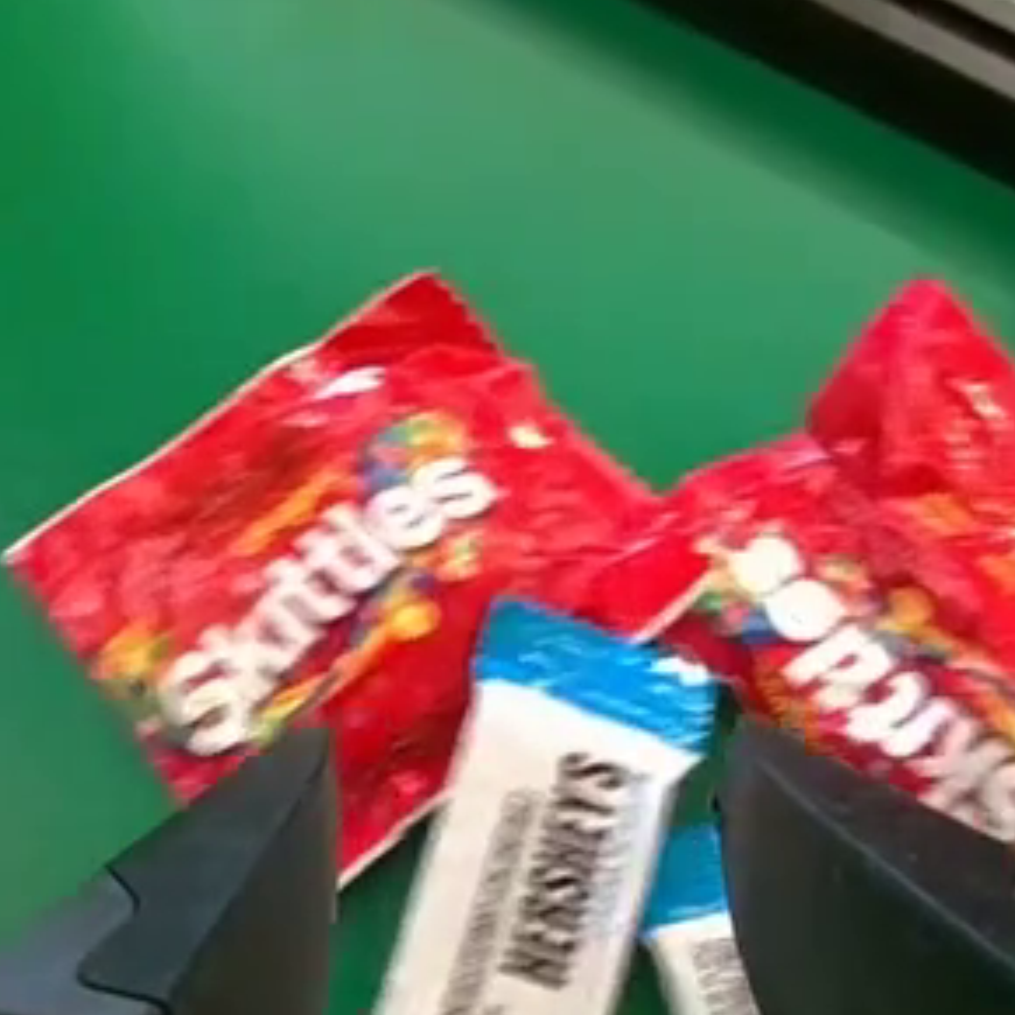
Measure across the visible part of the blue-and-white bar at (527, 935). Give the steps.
Actual size ≈ 3.0 cm
Edge pixels: (410, 899), (627, 966)
Apparent size = √((627 - 410)² + (966 - 899)²) = 227 px
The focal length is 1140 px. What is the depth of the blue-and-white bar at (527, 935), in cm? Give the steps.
Depth = focal length × actual size / apparent size = 1140 × 3.0 / 227 = 15.1 cm
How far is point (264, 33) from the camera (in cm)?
20.7
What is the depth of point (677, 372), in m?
0.19
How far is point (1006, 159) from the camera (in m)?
0.20
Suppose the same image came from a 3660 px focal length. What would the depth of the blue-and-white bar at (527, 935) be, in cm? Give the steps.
Depth = focal length × actual size / apparent size = 3660 × 3.0 / 227 = 48.4 cm
